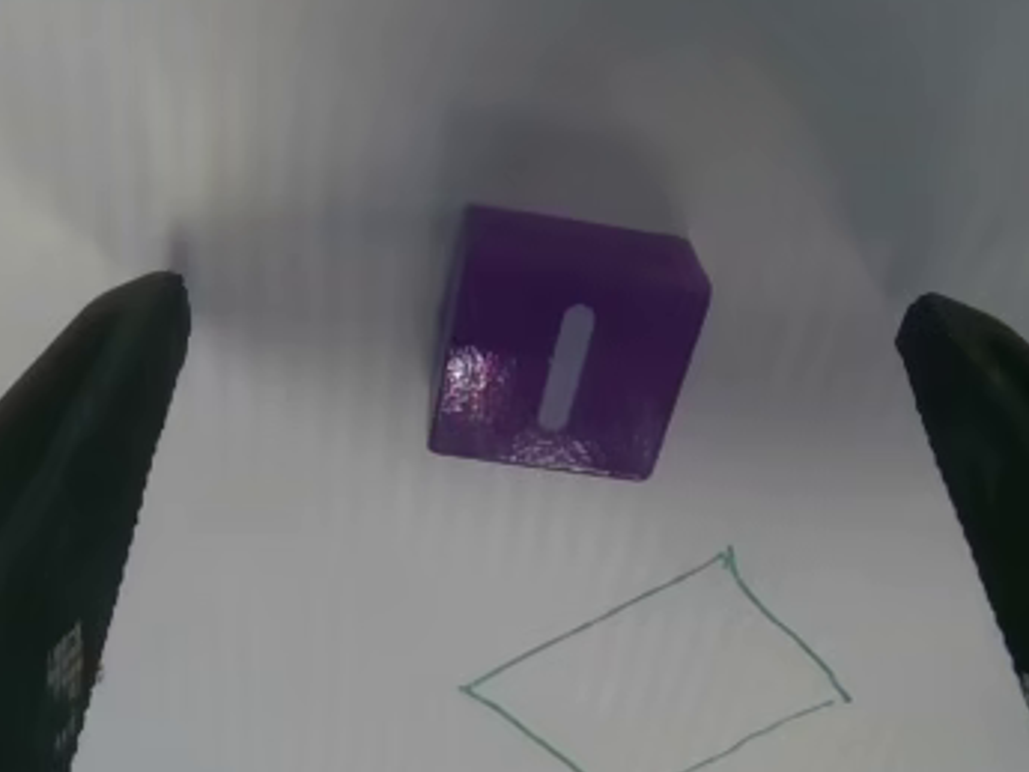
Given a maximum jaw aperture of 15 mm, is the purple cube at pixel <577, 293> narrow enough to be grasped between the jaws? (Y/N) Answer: N
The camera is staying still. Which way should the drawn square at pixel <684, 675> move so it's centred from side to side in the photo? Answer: left
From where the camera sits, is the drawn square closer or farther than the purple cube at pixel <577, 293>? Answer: farther
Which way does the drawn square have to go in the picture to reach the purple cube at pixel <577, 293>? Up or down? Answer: up
